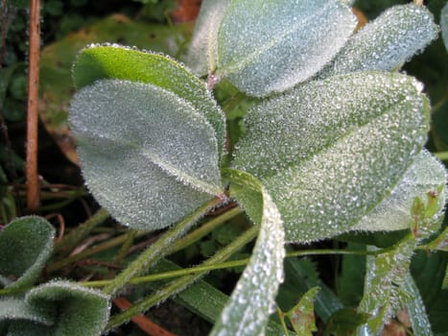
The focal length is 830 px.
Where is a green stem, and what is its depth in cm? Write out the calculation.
Location: (182, 281)
Edges: (106, 329), (257, 231)
Size in pixels = sqrt((257 - 106)^2 + (329 - 231)^2) = 180 px
True size ≈ 1.8 cm
Distance from the camera = focal length * true size / size in pixels = 830 * 1.8 / 180 = 8.3 cm
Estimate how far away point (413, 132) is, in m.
0.067
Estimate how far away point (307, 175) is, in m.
0.072
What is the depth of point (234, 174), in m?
0.076
